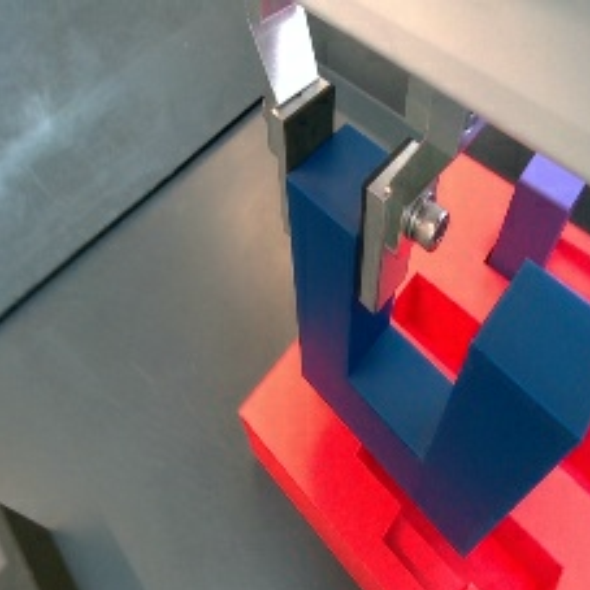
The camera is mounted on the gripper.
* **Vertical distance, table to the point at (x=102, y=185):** 2.1 centimetres
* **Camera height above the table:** 26.6 centimetres
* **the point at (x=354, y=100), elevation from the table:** 0.0 centimetres
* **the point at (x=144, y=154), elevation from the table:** 2.0 centimetres
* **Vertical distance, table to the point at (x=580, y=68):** 23.1 centimetres
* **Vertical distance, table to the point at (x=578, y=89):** 22.9 centimetres
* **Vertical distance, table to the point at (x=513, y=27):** 23.2 centimetres
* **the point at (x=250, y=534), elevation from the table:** 0.0 centimetres
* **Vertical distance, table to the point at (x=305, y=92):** 18.8 centimetres
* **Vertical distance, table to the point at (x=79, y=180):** 2.9 centimetres
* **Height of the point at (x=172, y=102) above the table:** 3.2 centimetres
